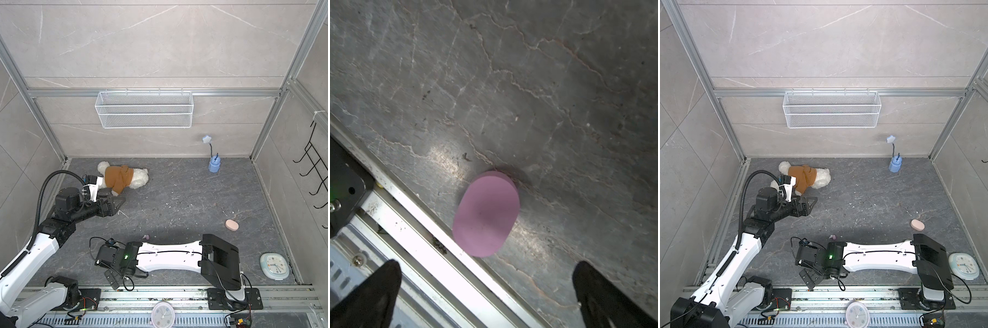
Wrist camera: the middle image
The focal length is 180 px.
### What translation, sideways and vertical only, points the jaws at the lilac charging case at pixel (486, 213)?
Right 0.0 cm, then up 0.1 cm.

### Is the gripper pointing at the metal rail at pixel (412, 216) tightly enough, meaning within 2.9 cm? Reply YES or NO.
NO.

